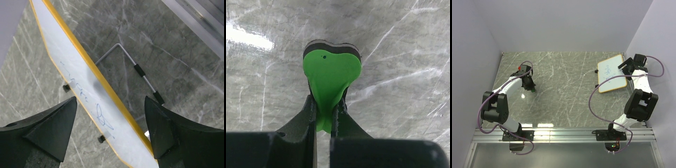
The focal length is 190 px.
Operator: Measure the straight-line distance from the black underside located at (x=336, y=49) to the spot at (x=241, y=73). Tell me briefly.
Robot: Around 11.0 cm.
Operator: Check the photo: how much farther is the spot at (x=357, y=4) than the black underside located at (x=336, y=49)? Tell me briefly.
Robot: 5.1 cm more distance.
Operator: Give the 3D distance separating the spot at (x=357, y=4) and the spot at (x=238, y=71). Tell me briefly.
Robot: About 12.7 cm apart.
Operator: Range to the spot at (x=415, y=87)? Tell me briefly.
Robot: It's about 22.6 cm away.
